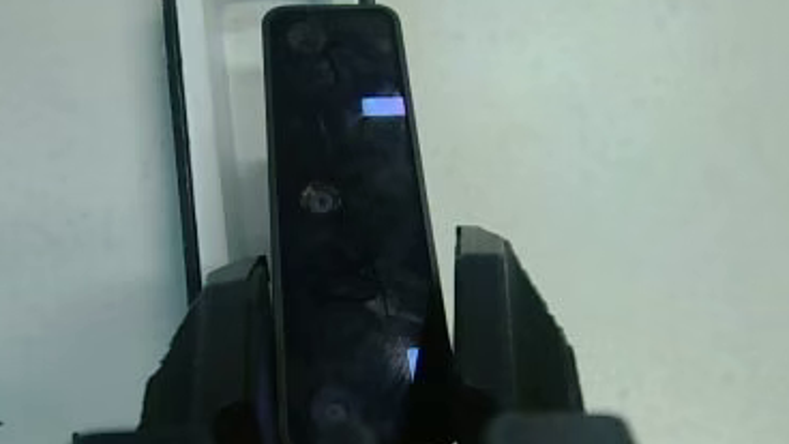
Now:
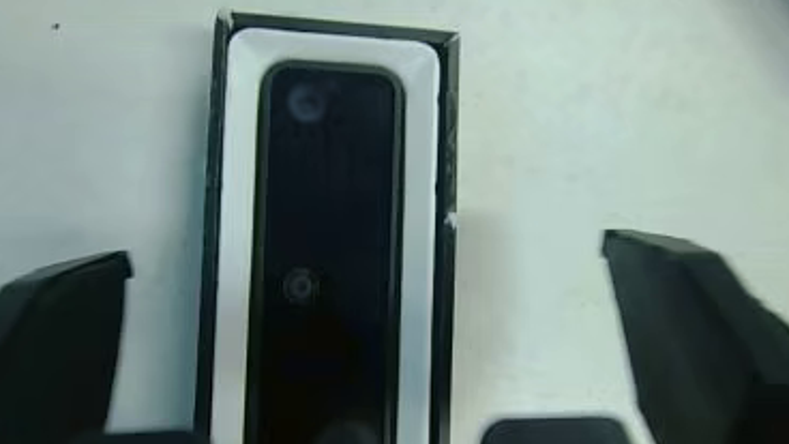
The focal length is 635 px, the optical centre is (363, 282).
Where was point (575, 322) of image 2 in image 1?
[519, 158]
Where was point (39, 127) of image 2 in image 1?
[31, 65]
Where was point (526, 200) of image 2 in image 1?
[456, 62]
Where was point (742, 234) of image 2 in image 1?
[655, 62]
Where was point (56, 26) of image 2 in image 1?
out of view
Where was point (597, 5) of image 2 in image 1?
out of view
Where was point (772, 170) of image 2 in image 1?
[671, 5]
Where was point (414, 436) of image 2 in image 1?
hidden
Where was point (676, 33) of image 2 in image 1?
out of view
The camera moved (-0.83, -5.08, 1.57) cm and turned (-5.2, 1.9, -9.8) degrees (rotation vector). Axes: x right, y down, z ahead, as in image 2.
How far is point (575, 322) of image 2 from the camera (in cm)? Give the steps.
Same point in image 1: (519, 158)
Lens distortion: small
Without the rotation = (519, 158) rotated by (5.2, -1.9, 9.8) degrees = (524, 126)
Shift in y = 126 - 322 = -196 px
Pixels from centre = 126 - 282 = -156 px
Depth = (focal length · move down - pixels from centre · move ahead) / shift = (635 · (-5.08) - (-156) · 1.57) / (-196) = (-3225.8 - (-244.92)) / (-196) = -2980.88 / (-196) = 15.2 cm
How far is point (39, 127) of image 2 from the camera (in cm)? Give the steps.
Same point in image 1: (31, 65)
Lens distortion: small
Without the rotation = (31, 65) rotated by (5.2, -1.9, 9.8) degrees = (39, -65)
Shift in y = -65 - 127 = -192 px
Pixels from centre = -65 - 282 = -347 px
Depth = (focal length · move down - pixels from centre · move ahead) / shift = (635 · (-5.08) - (-347) · 1.57) / (-192) = (-3225.8 - (-544.79)) / (-192) = -2681.01 / (-192) = 14.0 cm
